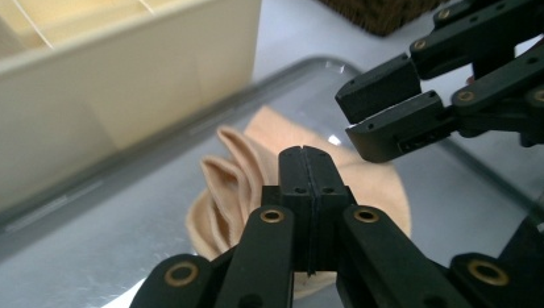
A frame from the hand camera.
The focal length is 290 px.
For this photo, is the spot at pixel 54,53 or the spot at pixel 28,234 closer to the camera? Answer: It looks like the spot at pixel 54,53 is nearer.
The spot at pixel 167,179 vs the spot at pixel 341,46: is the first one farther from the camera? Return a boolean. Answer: false
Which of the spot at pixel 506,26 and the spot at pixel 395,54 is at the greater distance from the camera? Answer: The spot at pixel 395,54 is the farther one.
